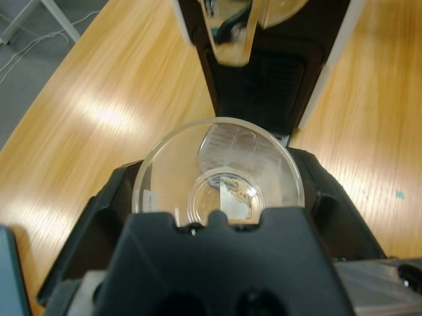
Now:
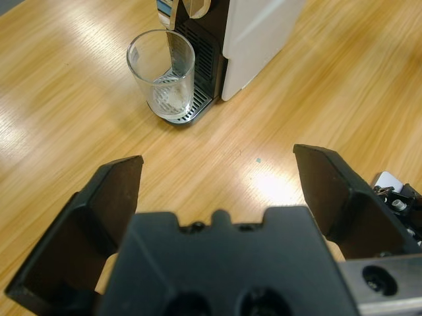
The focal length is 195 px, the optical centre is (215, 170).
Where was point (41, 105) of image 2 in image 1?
hidden
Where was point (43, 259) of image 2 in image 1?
on the gripper
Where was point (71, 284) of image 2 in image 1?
on the gripper
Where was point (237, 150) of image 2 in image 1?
[357, 193]
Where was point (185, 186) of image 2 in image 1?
hidden
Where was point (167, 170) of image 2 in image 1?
hidden
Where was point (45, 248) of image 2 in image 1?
on the gripper
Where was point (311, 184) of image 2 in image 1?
on the gripper
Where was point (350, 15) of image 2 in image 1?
out of view
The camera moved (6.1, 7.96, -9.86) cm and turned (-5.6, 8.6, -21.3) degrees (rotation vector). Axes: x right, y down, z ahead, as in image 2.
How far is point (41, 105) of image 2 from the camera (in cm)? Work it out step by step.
In image 1: hidden, so can't triangulate
Depth ~ 29.7 cm
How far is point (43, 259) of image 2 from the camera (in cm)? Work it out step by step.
In image 1: it moves with the camera, so can't triangulate
Depth ~ 5.7 cm
